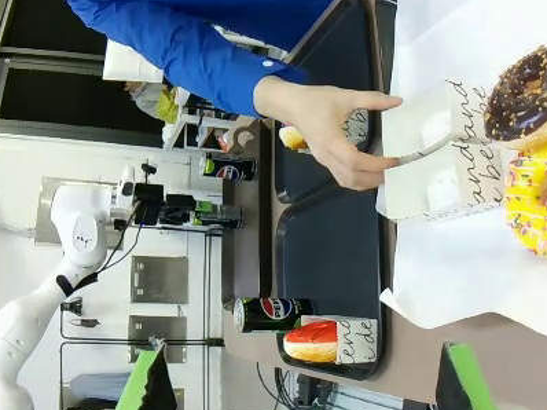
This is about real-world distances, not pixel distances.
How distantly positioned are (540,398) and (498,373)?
0.06m

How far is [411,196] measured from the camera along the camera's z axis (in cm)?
47.8

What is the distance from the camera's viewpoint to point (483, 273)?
1.307 ft

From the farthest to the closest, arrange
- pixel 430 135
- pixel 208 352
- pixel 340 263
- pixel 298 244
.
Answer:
pixel 208 352 → pixel 298 244 → pixel 340 263 → pixel 430 135

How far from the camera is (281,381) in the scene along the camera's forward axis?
3.519 feet

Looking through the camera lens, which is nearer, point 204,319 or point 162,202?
point 162,202

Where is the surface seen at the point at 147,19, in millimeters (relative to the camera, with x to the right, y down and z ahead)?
(-202, -295, 740)

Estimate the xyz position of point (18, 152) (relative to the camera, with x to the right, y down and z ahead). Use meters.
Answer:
(-2.289, -0.483, 4.054)

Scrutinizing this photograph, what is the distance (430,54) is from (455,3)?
62 millimetres

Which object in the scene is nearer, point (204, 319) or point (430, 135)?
point (430, 135)

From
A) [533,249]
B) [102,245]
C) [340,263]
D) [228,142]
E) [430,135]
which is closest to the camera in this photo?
[533,249]

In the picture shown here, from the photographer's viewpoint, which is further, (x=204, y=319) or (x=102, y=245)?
(x=204, y=319)

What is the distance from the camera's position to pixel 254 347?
3.238 feet

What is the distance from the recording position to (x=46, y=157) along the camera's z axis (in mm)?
4138

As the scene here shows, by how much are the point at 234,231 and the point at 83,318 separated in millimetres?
3242

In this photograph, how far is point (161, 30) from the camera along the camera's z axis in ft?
2.40

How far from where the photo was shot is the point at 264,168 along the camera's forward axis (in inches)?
38.90

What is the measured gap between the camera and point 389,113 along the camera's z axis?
0.50 metres

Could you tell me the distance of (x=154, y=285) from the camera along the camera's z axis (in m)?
4.16

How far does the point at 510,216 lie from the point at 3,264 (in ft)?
14.08

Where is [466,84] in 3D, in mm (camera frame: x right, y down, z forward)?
(183, -116, 440)

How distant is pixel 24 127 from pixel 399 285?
441.5 cm

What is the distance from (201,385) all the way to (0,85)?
330.6 cm
